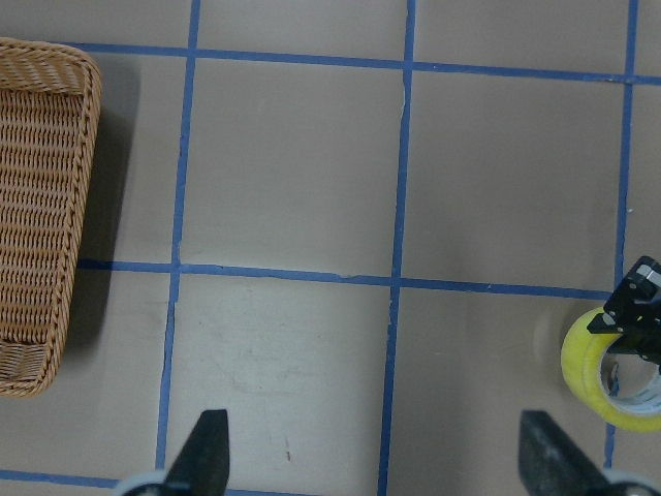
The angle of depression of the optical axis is 88 deg.
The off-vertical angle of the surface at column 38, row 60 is 25 deg.
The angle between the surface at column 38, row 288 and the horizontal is 2 deg.
